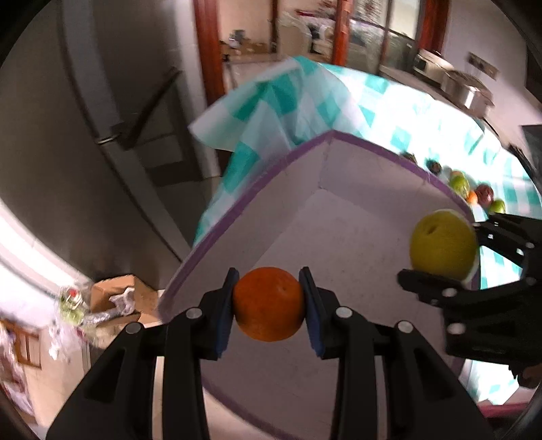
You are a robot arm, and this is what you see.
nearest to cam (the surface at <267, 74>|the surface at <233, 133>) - the surface at <267, 74>
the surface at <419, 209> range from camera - 26.0cm
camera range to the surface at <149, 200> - 43.7cm
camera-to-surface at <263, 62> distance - 311.2cm
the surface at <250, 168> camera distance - 22.9cm
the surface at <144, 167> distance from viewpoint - 36.8cm
